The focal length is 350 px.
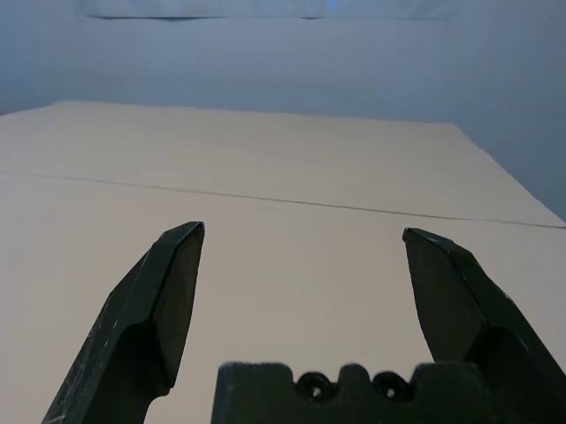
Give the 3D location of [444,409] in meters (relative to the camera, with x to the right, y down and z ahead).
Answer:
(0.027, 0.032, 0.056)

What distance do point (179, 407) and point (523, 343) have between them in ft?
0.614

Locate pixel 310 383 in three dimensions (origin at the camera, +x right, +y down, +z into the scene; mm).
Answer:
(6, 31, 63)

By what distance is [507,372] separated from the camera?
74 mm

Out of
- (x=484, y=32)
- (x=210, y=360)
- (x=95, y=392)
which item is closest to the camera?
(x=95, y=392)

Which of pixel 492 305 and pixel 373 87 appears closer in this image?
pixel 492 305

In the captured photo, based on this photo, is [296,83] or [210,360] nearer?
[210,360]

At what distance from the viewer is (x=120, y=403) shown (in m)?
0.069

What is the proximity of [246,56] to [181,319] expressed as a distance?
0.869 meters

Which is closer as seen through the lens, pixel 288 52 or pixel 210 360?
pixel 210 360

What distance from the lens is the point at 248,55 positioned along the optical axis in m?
0.857

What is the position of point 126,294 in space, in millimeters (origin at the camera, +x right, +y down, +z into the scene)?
(-36, 20, 83)

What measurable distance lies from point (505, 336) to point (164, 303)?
77 mm

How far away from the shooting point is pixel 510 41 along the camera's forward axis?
0.765 metres

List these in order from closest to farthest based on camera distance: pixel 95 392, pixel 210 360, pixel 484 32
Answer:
pixel 95 392 → pixel 210 360 → pixel 484 32

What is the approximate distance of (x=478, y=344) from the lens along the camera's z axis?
0.254ft

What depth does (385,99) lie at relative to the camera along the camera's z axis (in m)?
0.857

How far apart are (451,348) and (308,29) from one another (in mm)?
861

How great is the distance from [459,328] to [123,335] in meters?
0.078

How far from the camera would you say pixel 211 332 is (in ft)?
0.820

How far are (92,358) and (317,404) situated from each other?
0.144 ft

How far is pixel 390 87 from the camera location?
843mm

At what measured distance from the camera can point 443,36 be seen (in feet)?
2.556
